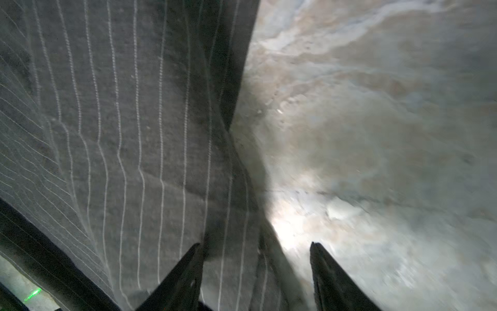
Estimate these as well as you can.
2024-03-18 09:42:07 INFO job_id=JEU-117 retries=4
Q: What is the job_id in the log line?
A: JEU-117
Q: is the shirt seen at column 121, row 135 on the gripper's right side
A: No
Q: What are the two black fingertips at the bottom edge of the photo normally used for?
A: Gripping and picking things up
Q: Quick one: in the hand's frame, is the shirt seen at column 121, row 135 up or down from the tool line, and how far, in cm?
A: 5.4 up
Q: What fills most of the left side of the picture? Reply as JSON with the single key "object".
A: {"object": "dark grey striped cloth"}
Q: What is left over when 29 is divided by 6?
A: The remainder is 5.
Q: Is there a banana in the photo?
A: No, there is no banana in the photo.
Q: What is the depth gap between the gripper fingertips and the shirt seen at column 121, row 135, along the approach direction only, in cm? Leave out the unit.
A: 2.4
